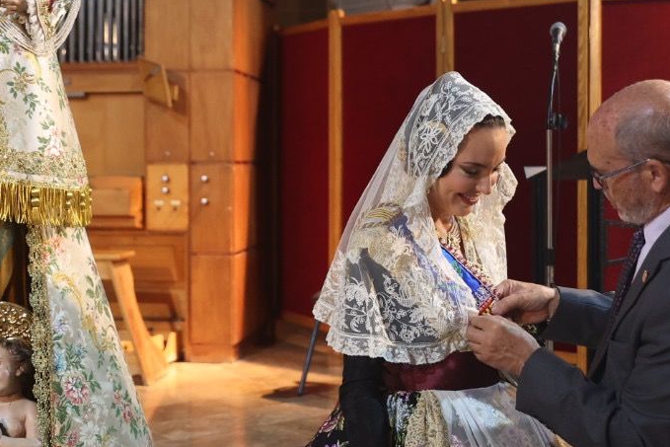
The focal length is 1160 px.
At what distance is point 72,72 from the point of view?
6.97 meters

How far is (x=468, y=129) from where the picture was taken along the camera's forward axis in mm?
2187

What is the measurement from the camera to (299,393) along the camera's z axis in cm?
570

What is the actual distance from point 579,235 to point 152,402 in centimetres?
218

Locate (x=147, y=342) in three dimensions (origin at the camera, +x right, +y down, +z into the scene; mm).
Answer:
(-956, 607, 5974)

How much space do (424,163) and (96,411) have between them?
1.09 metres

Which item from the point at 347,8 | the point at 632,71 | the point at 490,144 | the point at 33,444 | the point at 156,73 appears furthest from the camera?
the point at 347,8

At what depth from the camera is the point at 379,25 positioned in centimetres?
642

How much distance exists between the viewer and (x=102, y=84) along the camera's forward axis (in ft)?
23.0

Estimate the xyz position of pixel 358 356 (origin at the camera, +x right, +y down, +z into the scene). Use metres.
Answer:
(0.05, 0.25, 2.23)

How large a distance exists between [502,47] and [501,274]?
3.49m

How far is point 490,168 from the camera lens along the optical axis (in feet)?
7.41

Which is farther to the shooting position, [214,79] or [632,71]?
[214,79]

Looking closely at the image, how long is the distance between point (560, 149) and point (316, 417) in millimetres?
1775

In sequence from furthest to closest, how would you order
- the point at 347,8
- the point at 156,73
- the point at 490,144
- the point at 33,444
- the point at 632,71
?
the point at 347,8, the point at 156,73, the point at 632,71, the point at 33,444, the point at 490,144

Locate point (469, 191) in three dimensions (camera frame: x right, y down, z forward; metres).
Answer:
(0.26, -0.06, 2.28)

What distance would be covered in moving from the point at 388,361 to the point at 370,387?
6 cm

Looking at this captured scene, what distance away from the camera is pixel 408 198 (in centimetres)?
229

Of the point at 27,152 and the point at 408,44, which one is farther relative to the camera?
the point at 408,44

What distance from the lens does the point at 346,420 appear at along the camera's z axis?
224 centimetres

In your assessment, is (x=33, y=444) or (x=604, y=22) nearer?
(x=33, y=444)

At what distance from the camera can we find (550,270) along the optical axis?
11.6 feet

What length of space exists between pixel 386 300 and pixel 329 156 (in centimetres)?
459
